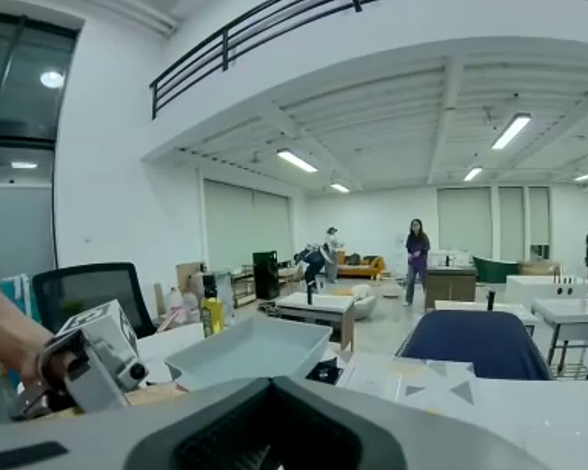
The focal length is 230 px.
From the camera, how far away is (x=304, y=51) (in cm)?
173.0

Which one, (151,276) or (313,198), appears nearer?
(151,276)

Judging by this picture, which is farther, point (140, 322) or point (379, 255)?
point (379, 255)

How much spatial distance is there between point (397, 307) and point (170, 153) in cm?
450.8

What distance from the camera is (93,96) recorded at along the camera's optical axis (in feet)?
7.478

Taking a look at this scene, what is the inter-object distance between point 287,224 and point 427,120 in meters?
4.252

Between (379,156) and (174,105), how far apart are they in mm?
3417

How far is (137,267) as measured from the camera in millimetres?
2908

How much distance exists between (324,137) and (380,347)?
9.813 ft

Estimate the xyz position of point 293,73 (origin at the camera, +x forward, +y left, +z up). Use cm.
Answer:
(178.2, -1.4, 135.2)

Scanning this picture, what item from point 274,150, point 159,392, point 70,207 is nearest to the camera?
point 159,392

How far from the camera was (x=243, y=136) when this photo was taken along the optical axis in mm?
3319

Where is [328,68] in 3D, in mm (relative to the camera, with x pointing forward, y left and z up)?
(1670, -288, 1312)

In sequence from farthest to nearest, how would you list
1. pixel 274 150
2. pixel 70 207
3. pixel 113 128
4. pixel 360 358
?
pixel 274 150, pixel 113 128, pixel 70 207, pixel 360 358

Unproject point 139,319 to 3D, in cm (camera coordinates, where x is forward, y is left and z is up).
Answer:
(88.5, 70.8, -37.6)

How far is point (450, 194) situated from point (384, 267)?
7.595 ft

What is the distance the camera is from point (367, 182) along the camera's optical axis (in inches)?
226.72

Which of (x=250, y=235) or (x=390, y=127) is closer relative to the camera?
(x=390, y=127)

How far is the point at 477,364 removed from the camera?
16.09 inches

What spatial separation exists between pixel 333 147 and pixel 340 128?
0.618 metres

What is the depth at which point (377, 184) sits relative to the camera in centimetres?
563.2

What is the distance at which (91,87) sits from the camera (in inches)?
88.23

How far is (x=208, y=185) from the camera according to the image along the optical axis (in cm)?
423.3
